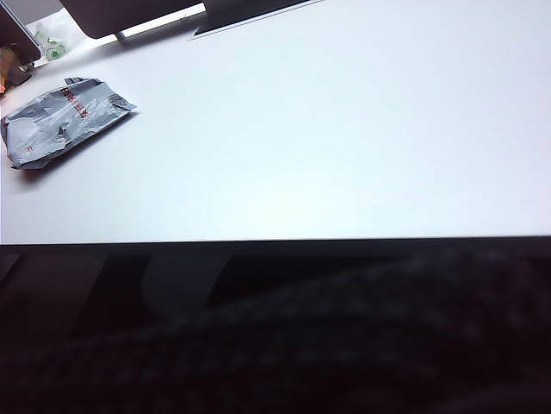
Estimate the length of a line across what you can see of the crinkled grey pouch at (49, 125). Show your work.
True span ≈ 21.6 cm
Edge pixels: (7, 152), (110, 88)
Span in pixels = sqrt((110 - 7)^2 + (152 - 88)^2) = 121 px
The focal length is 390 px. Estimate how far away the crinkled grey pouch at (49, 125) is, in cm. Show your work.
Distance = focal length * true span / span in pixels = 390 * 21.6 / 121 = 69.6 cm
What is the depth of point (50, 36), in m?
1.379
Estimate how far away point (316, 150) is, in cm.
44.2
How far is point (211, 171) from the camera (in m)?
0.492
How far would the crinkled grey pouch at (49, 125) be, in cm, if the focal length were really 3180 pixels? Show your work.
Distance = focal length * true span / span in pixels = 3180 * 21.6 / 121 = 567.7 cm
